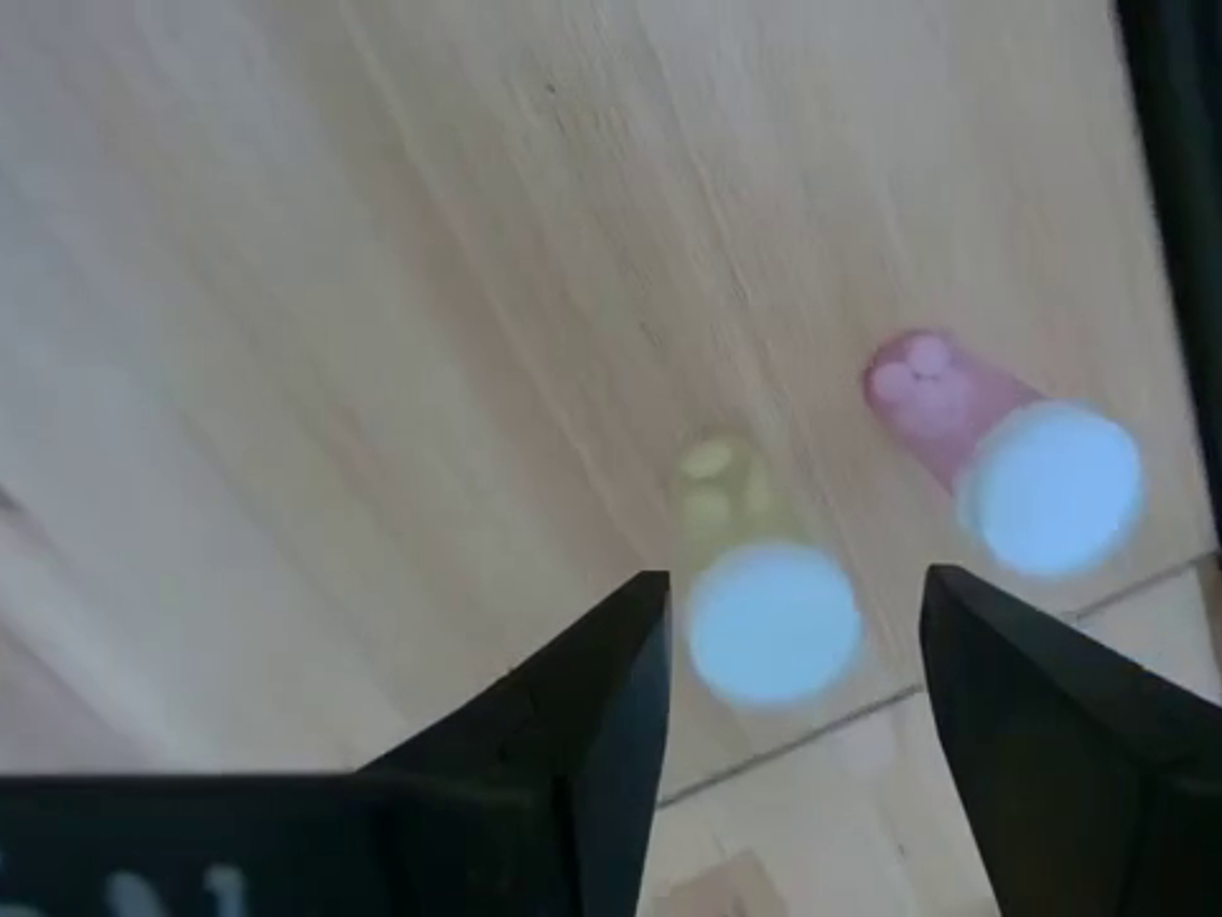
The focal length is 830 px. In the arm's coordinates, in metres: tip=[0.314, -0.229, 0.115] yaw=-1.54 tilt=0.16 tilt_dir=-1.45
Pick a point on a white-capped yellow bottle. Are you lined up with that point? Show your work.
White-capped yellow bottle: at (770, 620)
Going straight down, the gripper lands at: (774, 562)
Gap right in the picture ≈ 0.000 m
Gap up in the picture ≈ -0.010 m
Picture right, in the arm's axes = (cos(yaw), sin(yaw)) = (cos(-1.54), sin(-1.54)) = (0.031, -1.000)
Picture up, in the arm's axes = (-sin(yaw), cos(yaw)) = (1.000, 0.031)
Move = gap right * picture right + gap up * picture up = 0.000 * (0.031, -1.000) + (-0.010) * (1.000, 0.031) = (-0.010, 0.000) m
New position = tip + move = (0.314, -0.229) + (-0.010, 0.000) = (0.304, -0.229) m
Distance to move = sqrt((-0.010)^2 + 0.000^2) = 0.010 m
Lined up (within 0.02 m)? 0.010 < 0.02, so yes
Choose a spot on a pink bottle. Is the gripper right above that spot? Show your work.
Pink bottle: at (1047, 485)
Going straight down, the gripper lands at: (774, 562)
Gap right in the picture ≈ 0.040 m
Gap up in the picture ≈ 0.011 m
Picture right, in the arm's axes = (cos(yaw), sin(yaw)) = (cos(-1.54), sin(-1.54)) = (0.031, -1.000)
Picture up, in the arm's axes = (-sin(yaw), cos(yaw)) = (1.000, 0.031)
Move = gap right * picture right + gap up * picture up = 0.040 * (0.031, -1.000) + 0.011 * (1.000, 0.031) = (0.012, -0.040) m
New position = tip + move = (0.314, -0.229) + (0.012, -0.040) = (0.326, -0.269) m
Distance to move = sqrt(0.012^2 + (-0.040)^2) = 0.042 m
Lined up (within 0.02 m)? 0.042 >= 0.02, so no
